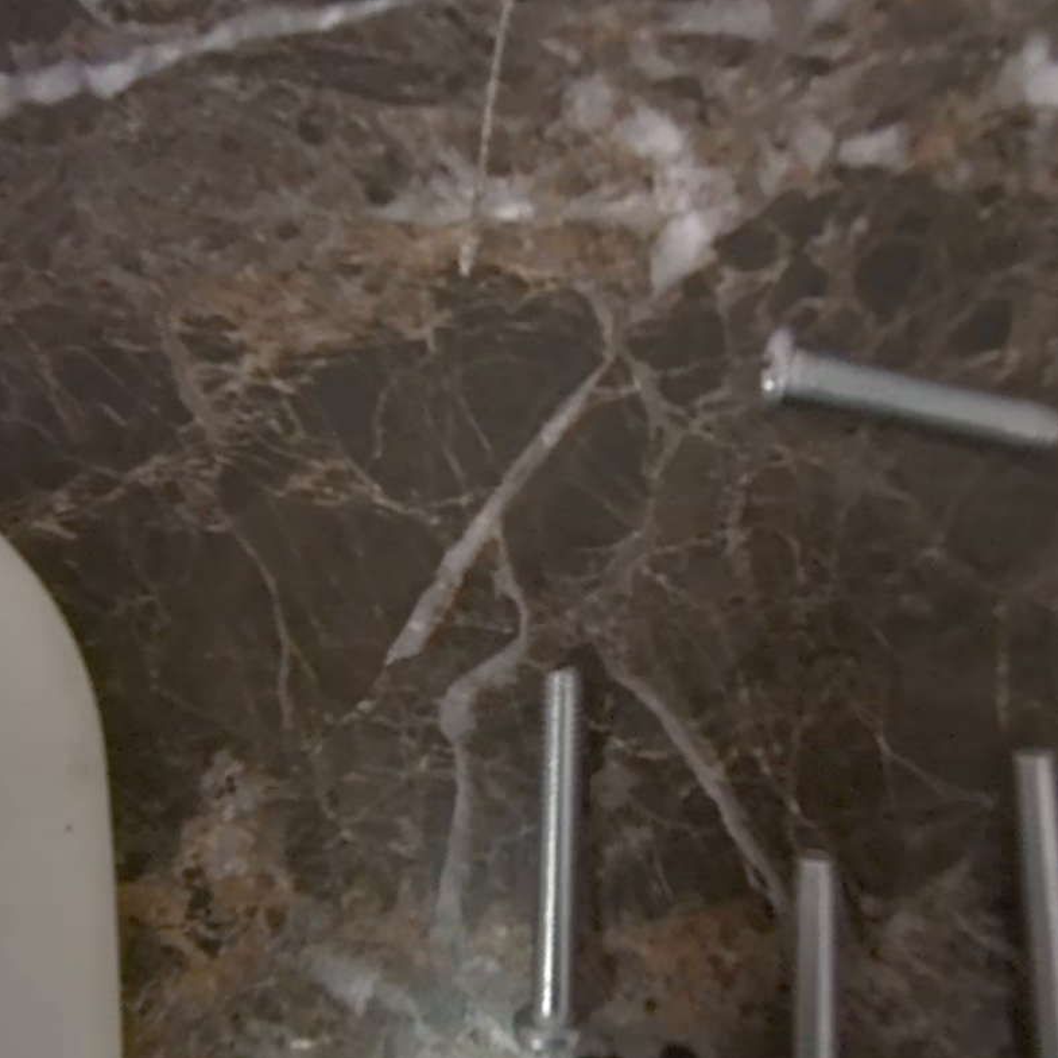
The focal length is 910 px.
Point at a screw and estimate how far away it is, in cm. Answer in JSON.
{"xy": [799, 375], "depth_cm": 10.4}
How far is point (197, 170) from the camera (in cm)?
11.8
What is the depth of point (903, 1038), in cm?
11.0
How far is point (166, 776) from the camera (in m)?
0.12
